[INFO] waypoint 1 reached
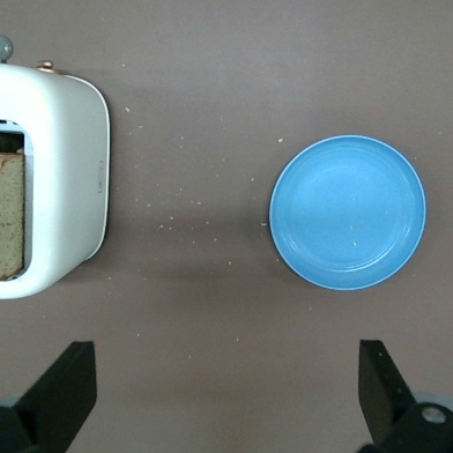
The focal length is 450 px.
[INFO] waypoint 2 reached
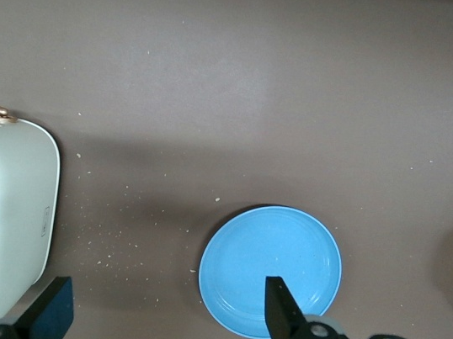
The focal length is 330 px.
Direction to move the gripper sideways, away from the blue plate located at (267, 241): left.
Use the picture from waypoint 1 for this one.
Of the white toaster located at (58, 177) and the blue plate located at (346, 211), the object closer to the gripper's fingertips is the white toaster.
